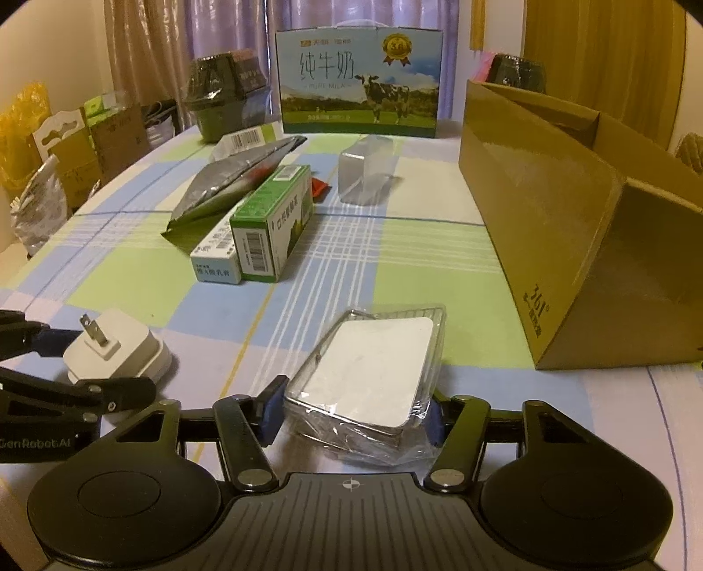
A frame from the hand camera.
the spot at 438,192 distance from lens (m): 0.353
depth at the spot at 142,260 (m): 0.275
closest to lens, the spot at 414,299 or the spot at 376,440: spot at 376,440
